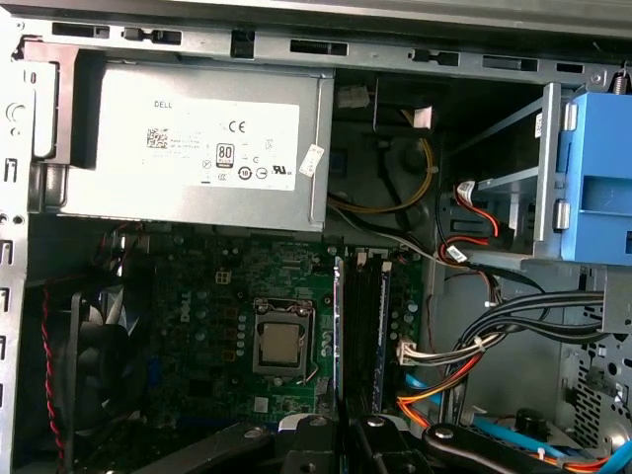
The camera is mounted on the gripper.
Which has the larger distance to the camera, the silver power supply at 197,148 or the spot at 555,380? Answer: The spot at 555,380
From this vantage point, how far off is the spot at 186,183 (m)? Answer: 0.193 metres
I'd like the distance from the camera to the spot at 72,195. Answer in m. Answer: 0.192 metres
